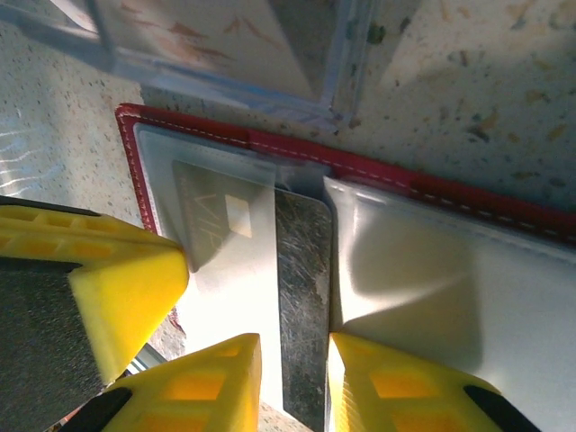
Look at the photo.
1. vertical distance from gripper axis to the dark scratched credit card at [301, 270] (gripper frame)? In inches, please. A rough figure will do.
About 1 inch up.
2. aligned with the chip at [238, 217] within 0.9 inches? Reply YES or NO.
NO
